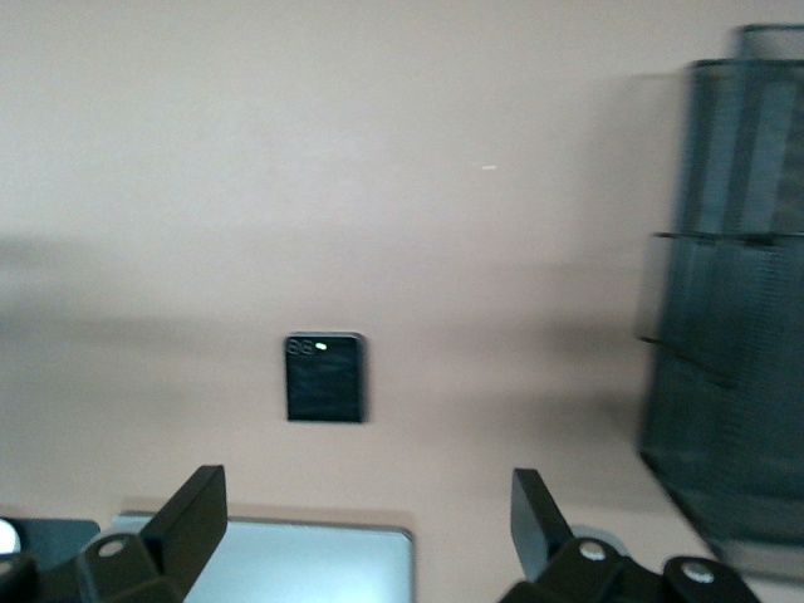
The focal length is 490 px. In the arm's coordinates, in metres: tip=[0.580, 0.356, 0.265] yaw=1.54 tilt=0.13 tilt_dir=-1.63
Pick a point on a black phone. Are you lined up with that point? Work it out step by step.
Black phone: pixel (324, 363)
Where the gripper would land: (428, 335)
Error right in the image ≈ -0.095 m
Error up in the image ≈ -0.027 m
Image right, in the arm's axes = (cos(yaw), sin(yaw)) = (cos(1.54), sin(1.54)) = (0.031, 1.000)
Image up, in the arm's axes = (-sin(yaw), cos(yaw)) = (-1.000, 0.031)
Move = error right · image right + error up · image up = -0.095 · (0.031, 1.000) + (-0.027) · (-1.000, 0.031) = (0.024, -0.096) m
New position = tip + move = (0.580, 0.356) + (0.024, -0.096) = (0.604, 0.260) m
Length of the move = √(0.024² + (-0.096)²) = 0.099 m
Lined up (within 0.02 m)? 0.099 ≥ 0.02, so no
